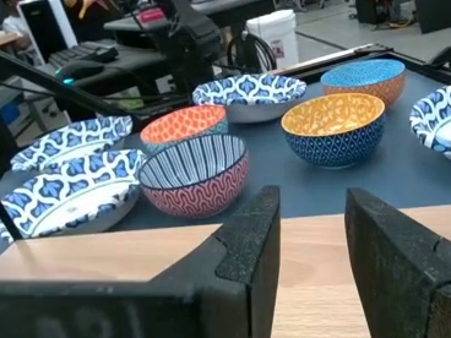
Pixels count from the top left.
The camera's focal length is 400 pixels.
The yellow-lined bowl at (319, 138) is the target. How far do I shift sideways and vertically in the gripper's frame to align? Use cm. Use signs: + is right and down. 3, 9
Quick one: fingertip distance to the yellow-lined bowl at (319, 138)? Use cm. 31
